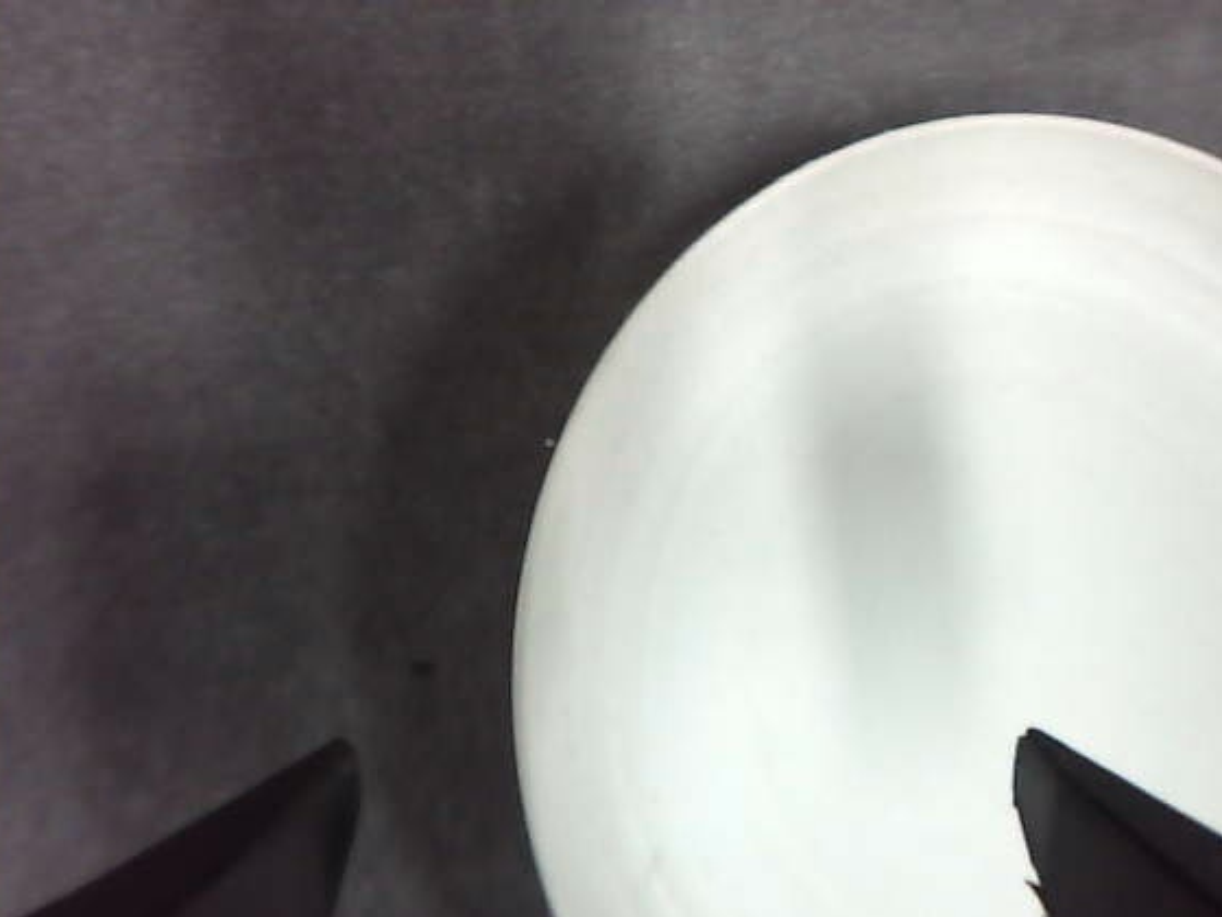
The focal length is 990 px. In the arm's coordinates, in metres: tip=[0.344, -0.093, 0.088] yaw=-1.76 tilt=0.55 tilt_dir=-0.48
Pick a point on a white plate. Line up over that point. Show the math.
White plate: pixel (976, 446)
Going straight down, the gripper lands at: (640, 742)
Gap right in the picture: about 0.070 m
Gap up in the picture: about 0.059 m
Picture right, in the arm's axes = (cos(yaw), sin(yaw)) = (cos(-1.76), sin(-1.76)) = (-0.188, -0.982)
Picture up, in the arm's axes = (-sin(yaw), cos(yaw)) = (0.982, -0.188)
Move = gap right * picture right + gap up * picture up = 0.070 * (-0.188, -0.982) + 0.059 * (0.982, -0.188) = (0.045, -0.080) m
Goal = tip + move = (0.344, -0.093) + (0.045, -0.080) = (0.389, -0.173) m
Length of the move = sqrt(0.045^2 + (-0.080)^2) = 0.092 m
Lined up before the move (within 0.02 m)? 0.092 >= 0.02, so no
